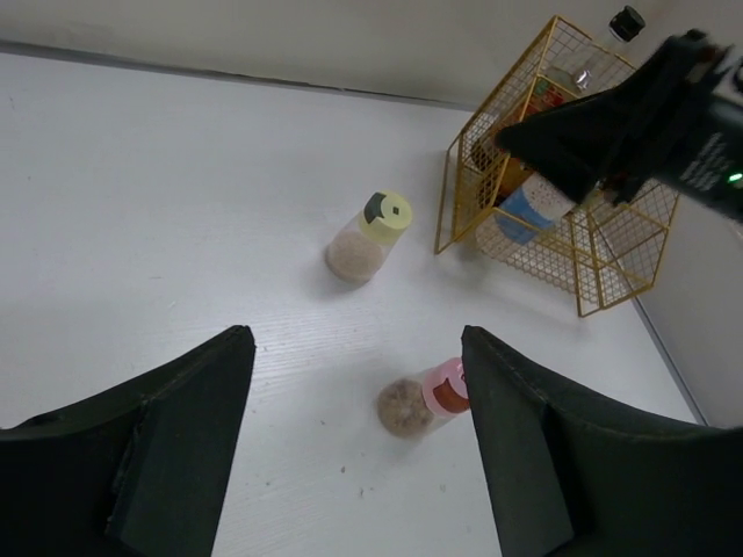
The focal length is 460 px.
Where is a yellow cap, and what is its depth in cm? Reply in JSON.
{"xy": [386, 217], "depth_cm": 44.0}
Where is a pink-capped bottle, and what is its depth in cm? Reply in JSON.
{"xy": [409, 400], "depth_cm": 46.8}
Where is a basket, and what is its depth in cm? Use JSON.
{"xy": [597, 232], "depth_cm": 76.2}
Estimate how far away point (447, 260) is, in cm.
60.0
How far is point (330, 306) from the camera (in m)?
0.492
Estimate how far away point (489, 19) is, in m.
0.672
